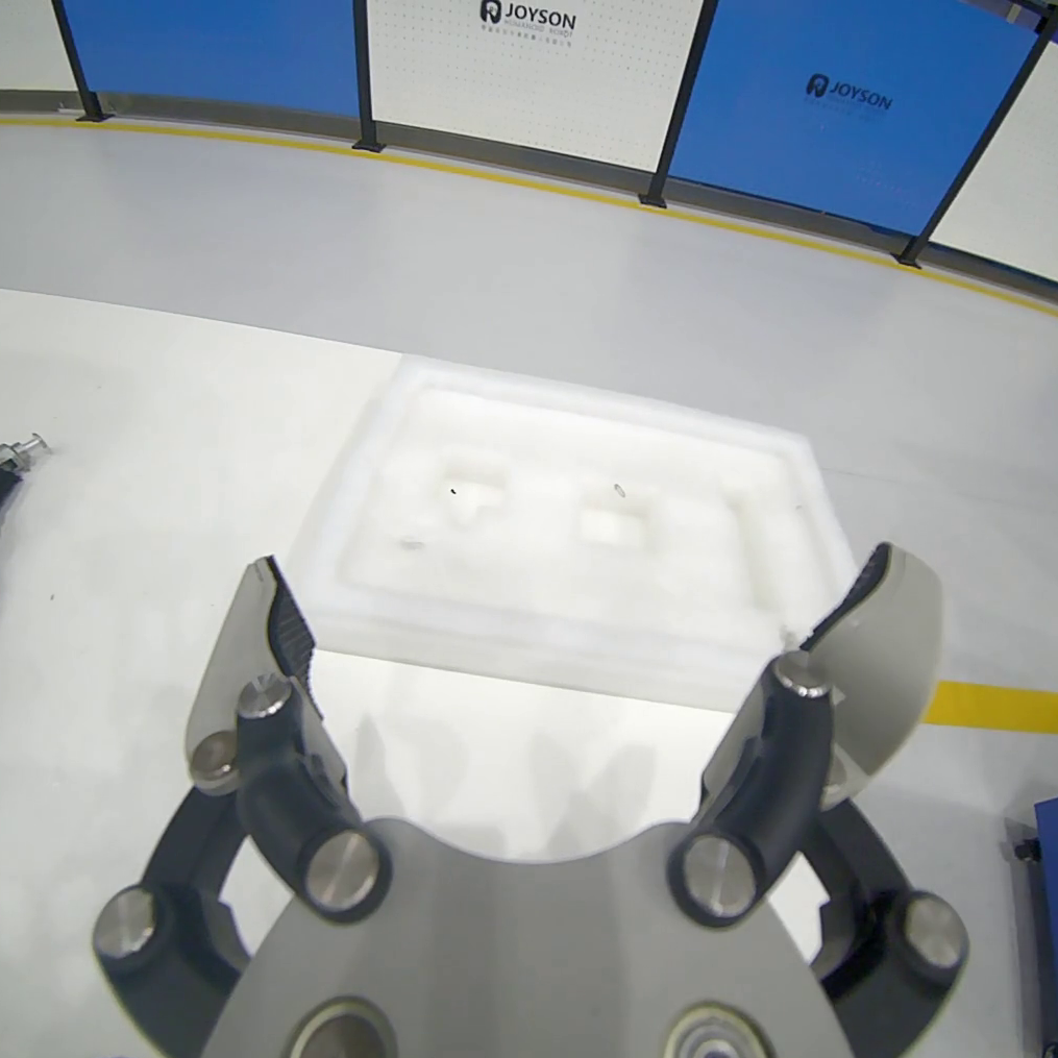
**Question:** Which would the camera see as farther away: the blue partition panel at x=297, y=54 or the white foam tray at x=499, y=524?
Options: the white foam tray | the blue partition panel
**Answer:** the blue partition panel

